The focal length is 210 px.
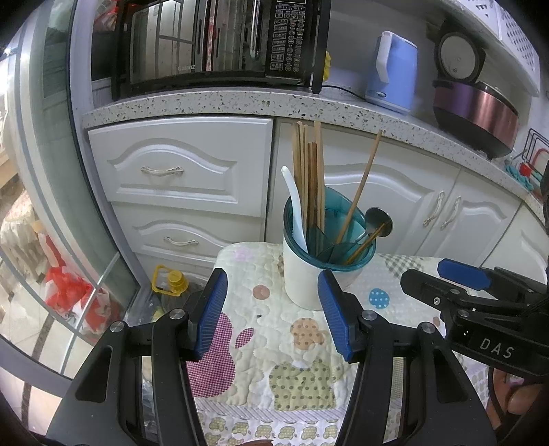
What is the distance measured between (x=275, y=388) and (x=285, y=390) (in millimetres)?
12

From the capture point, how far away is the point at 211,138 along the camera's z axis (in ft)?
1.13

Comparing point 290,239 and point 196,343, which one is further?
point 290,239

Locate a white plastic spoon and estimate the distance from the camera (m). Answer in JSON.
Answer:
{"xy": [295, 206], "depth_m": 0.253}

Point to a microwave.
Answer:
(213, 41)

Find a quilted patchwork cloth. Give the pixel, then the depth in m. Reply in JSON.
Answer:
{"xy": [275, 343], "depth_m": 0.246}

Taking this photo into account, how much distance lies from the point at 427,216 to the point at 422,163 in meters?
0.16

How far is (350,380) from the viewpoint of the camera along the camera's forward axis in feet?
0.67

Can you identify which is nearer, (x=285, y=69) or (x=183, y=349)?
(x=183, y=349)

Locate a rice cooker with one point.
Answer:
[477,113]

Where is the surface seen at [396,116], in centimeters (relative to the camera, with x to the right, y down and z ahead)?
(22.4, -19.2, 29.4)

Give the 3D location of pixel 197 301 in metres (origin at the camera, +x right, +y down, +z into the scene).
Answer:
(-0.034, 0.036, 0.089)

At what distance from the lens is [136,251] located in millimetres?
604

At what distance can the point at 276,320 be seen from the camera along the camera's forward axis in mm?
275

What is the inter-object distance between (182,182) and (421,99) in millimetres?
909

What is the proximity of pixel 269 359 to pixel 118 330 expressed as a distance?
0.718ft

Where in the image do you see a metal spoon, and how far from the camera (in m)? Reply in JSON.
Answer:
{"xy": [377, 220], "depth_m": 0.233}

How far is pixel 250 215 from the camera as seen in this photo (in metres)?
0.45

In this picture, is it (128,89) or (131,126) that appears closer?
(131,126)

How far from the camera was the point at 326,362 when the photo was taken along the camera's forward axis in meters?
0.23

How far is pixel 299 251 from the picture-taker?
22.2 centimetres

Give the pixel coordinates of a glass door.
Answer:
(41,240)

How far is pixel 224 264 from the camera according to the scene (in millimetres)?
343
